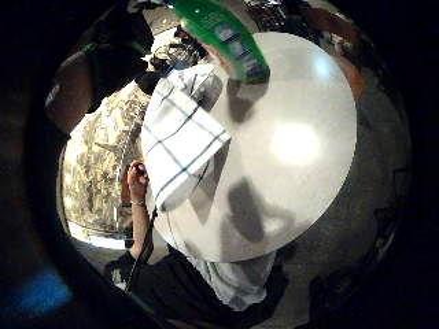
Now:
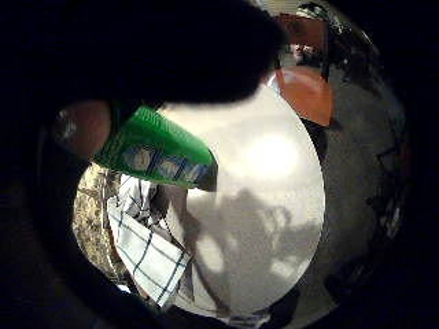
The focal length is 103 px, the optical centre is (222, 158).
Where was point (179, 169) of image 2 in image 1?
[246, 51]
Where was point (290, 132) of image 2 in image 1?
[321, 58]
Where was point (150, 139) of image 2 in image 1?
[238, 25]
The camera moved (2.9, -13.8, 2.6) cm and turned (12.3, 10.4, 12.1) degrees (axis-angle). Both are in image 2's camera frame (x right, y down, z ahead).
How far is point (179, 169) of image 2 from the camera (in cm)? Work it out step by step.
Same point in image 1: (246, 51)
Lens distortion: too large to triangulate
Depth ≈ 10.3 cm
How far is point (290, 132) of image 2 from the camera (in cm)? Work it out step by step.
Same point in image 1: (321, 58)
Lens distortion: too large to triangulate
Depth ≈ 10.1 cm
